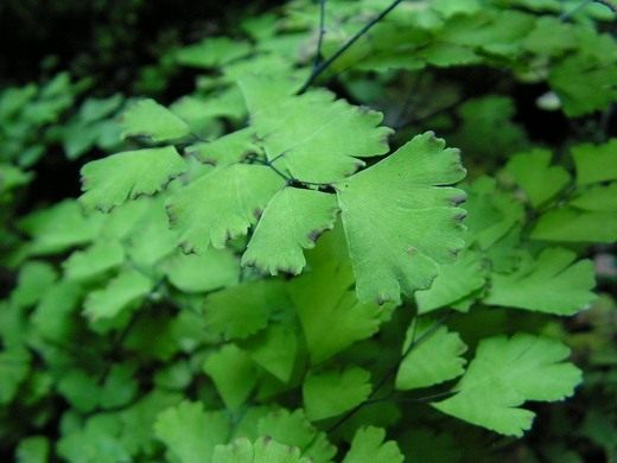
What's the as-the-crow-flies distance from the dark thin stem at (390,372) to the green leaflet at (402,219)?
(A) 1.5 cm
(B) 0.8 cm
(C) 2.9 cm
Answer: C
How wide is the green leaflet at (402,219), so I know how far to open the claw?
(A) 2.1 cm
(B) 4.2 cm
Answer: A
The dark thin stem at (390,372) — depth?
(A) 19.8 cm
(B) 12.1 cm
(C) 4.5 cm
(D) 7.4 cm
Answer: B
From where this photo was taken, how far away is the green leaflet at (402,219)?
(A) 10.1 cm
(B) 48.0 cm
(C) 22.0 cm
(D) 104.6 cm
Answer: A
